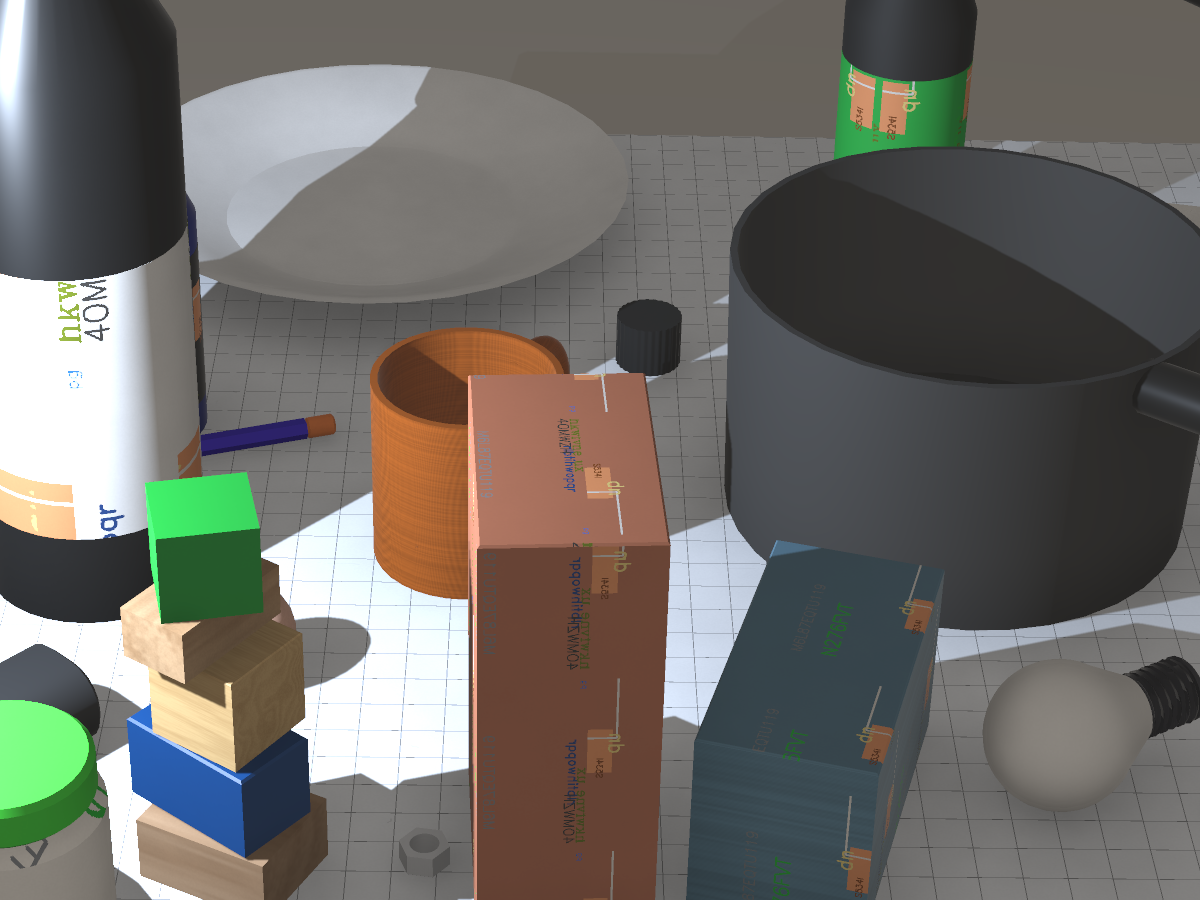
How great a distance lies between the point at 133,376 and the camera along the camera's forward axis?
112.3cm

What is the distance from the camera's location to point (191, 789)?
3.353 ft

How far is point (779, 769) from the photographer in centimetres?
100.1

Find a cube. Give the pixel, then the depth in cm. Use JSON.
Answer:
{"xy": [204, 547], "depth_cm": 96.7}

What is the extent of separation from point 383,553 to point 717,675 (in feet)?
0.490

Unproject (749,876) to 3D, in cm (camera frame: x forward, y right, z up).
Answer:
(102.9, 5.2, -14.7)

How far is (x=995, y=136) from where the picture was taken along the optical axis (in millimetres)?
3211

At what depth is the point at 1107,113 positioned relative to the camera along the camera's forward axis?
326.4cm

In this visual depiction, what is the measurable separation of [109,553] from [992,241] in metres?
0.413

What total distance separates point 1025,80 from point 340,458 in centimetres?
217.3

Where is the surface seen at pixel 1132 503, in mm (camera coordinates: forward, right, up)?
(1174, 210, -21)

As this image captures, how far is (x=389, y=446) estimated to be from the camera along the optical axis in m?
1.171

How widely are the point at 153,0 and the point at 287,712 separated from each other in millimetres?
266

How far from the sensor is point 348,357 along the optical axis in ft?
4.427

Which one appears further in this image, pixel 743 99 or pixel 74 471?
pixel 743 99

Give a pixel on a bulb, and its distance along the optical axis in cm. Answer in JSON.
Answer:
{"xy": [1081, 727], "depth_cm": 105.7}

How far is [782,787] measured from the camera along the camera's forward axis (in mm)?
1004

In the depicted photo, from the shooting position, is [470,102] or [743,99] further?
[743,99]
